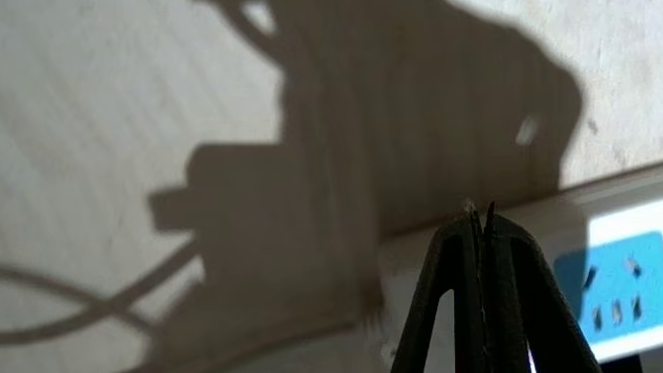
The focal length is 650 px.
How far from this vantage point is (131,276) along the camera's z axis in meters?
0.228

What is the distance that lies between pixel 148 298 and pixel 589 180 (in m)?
0.157

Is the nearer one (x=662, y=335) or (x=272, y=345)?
(x=662, y=335)

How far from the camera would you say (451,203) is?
0.708 ft

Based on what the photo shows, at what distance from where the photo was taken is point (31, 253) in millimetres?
227

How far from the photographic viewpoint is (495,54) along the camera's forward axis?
0.203m

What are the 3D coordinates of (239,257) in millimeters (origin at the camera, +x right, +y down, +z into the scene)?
(-31, 25, 224)

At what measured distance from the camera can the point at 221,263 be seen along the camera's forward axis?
0.225 meters

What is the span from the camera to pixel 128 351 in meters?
0.235

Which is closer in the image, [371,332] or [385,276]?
[385,276]

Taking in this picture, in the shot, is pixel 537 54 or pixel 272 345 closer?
pixel 537 54

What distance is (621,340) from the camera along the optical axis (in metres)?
0.193

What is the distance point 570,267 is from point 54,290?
173 millimetres

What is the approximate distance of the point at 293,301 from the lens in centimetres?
22.7

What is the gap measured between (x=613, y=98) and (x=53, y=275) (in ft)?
0.645

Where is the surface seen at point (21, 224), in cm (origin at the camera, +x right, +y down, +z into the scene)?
(-10.0, 1.3, 22.5)

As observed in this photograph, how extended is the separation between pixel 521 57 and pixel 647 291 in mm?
85

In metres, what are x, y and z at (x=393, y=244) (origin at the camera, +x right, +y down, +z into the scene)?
(0.021, 0.020, 0.210)

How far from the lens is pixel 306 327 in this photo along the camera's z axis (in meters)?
0.230

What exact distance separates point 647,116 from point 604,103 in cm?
1.6

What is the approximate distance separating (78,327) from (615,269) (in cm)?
18.3
